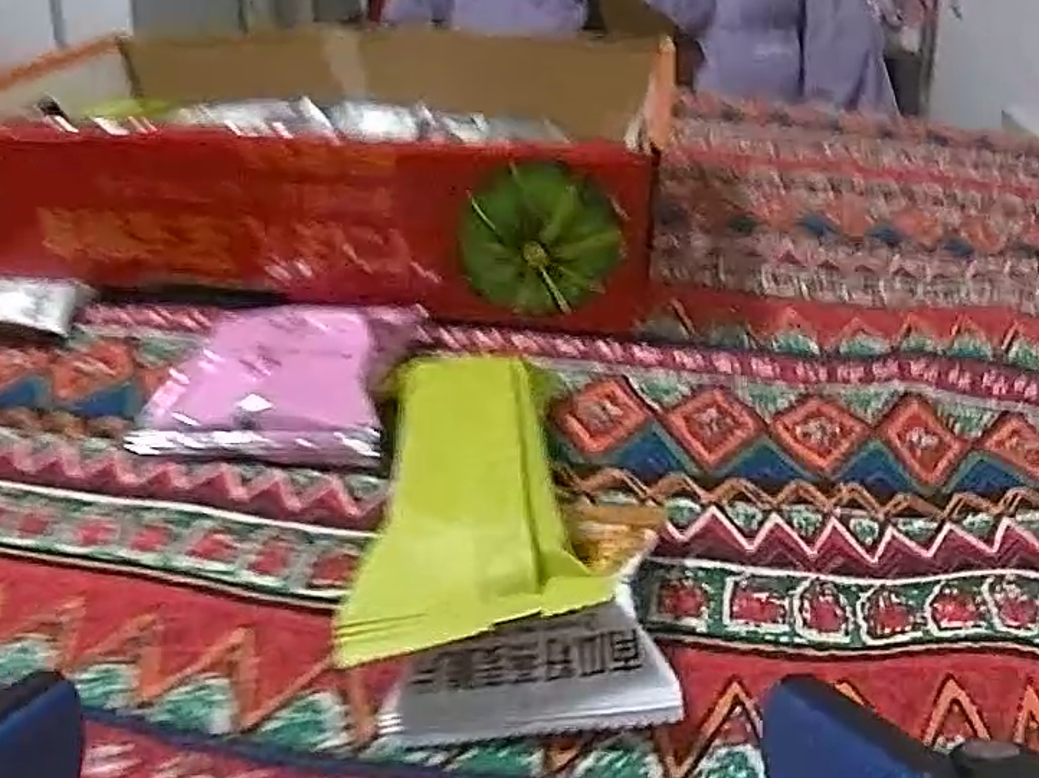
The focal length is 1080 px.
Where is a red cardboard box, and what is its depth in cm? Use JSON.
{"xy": [269, 235], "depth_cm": 38.3}
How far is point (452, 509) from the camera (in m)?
0.235
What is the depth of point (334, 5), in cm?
443.6
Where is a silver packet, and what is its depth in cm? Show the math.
Pixel: (534, 679)
Endpoints: (393, 686), (662, 653)
Apparent size = √((662 - 393)² + (686 - 653)²) = 271 px
Real size ≈ 5.7 cm
Depth = focal length × real size / apparent size = 1080 × 5.7 / 271 = 22.7 cm
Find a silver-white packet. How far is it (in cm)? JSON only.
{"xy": [0, 305], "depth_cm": 39.4}
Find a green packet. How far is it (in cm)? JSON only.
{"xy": [468, 515], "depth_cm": 23.3}
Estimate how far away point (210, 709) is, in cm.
23.1
